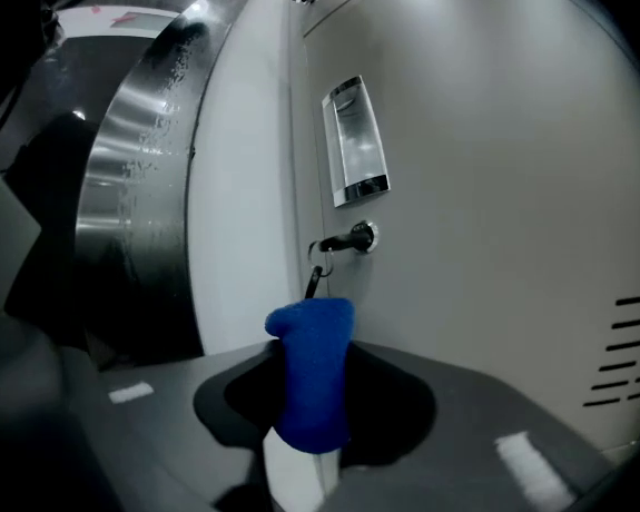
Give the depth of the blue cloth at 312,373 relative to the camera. 70mm
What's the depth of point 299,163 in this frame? 149mm
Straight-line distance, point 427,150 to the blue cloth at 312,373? 129mm
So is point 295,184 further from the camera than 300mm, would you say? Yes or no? no
